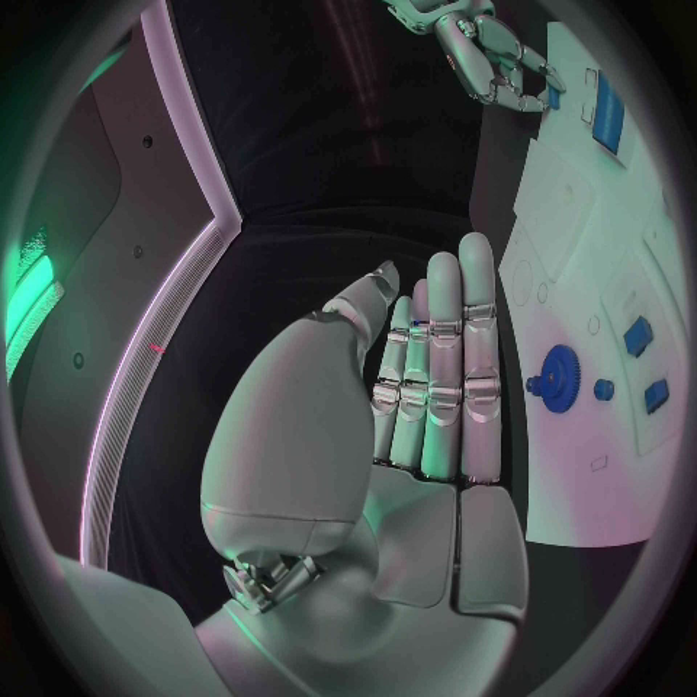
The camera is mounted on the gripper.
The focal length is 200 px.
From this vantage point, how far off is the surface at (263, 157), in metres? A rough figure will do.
approx. 0.85 metres

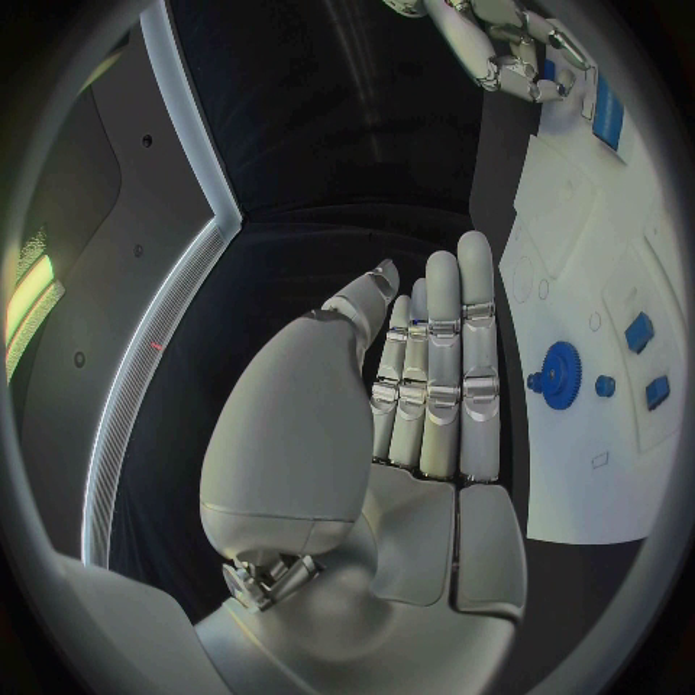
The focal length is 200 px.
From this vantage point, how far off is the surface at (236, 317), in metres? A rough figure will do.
approx. 0.83 metres

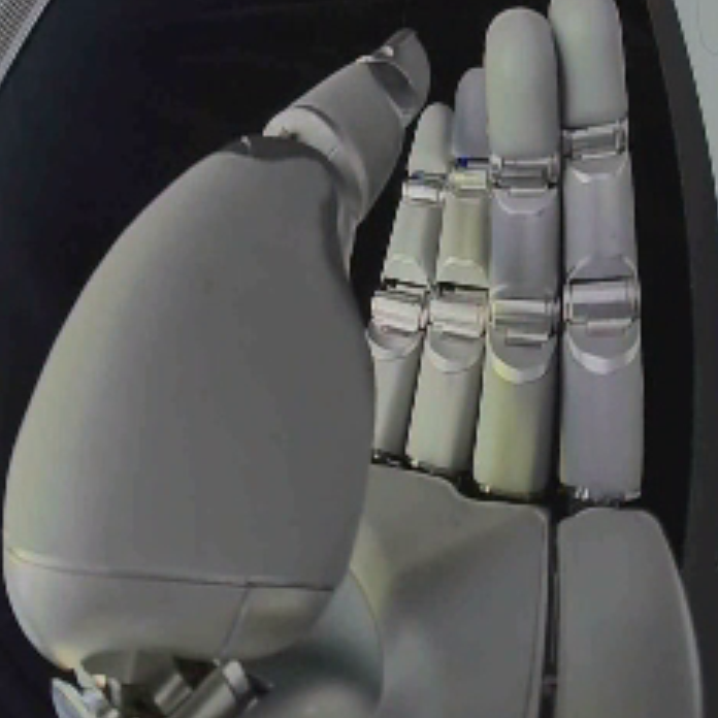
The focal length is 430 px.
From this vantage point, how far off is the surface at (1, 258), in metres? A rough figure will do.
approx. 0.74 metres

